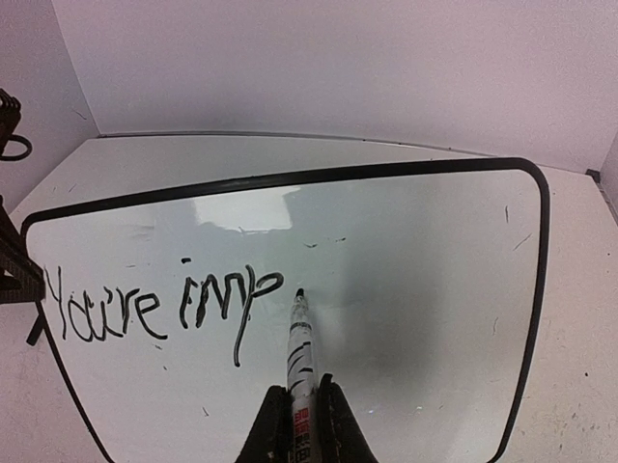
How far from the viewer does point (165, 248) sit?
0.150m

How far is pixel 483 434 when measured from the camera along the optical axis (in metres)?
0.163

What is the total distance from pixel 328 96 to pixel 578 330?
51.1 cm

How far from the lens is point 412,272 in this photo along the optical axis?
148mm

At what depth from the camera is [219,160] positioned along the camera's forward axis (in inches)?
21.42

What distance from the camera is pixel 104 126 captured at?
75.6 centimetres

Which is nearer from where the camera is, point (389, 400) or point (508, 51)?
point (389, 400)

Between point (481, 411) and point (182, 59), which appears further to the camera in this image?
point (182, 59)

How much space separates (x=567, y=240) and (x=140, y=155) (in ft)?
2.432

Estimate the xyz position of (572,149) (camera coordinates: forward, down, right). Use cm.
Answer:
(44.8, -15.2, 48.3)

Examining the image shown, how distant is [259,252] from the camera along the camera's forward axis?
14.9 cm

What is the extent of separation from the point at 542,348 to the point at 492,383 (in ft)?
0.534

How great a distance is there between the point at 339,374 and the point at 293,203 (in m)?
0.091

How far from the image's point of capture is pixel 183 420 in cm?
17.3

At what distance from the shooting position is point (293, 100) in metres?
0.573

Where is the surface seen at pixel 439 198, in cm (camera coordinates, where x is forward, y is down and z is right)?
(14.0, -1.6, 6.2)

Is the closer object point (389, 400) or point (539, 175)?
point (539, 175)
